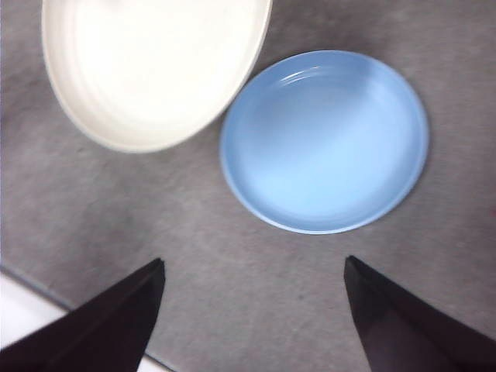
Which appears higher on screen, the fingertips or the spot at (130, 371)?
The fingertips.
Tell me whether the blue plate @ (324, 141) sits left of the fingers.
No.
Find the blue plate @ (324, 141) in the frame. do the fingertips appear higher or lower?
Lower.
